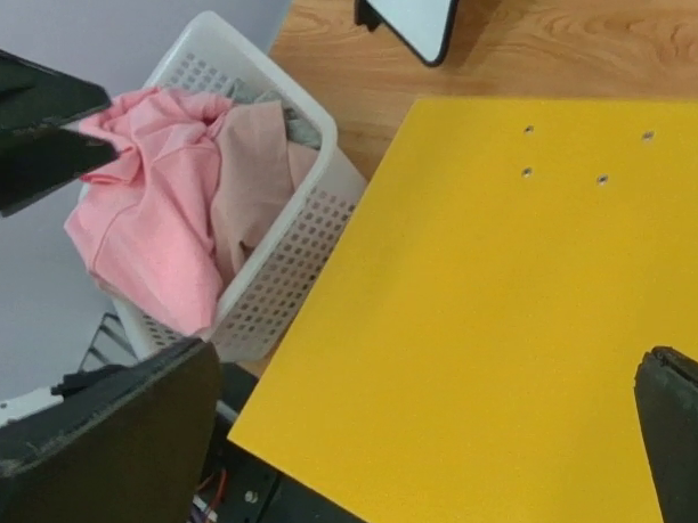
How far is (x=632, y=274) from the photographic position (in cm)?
36.4

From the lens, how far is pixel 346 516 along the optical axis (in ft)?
1.85

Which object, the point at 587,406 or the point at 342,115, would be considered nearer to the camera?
the point at 587,406

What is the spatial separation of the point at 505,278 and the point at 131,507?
329 millimetres

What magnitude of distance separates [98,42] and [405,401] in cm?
62.6

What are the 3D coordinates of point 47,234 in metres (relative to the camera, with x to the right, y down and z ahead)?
(-0.341, -0.031, 0.880)

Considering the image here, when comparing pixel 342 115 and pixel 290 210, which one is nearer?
pixel 290 210

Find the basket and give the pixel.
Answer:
[305,261]

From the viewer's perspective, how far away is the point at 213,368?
0.500ft

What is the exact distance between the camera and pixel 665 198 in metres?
0.37

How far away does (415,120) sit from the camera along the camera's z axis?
54.2 cm

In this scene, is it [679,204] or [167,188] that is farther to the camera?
[167,188]

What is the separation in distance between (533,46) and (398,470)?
377mm

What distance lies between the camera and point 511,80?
0.60m

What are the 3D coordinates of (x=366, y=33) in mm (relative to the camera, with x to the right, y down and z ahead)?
(21, -237, 769)

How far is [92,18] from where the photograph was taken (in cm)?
84.6

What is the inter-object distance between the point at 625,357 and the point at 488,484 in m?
0.09

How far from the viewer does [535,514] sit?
1.098ft
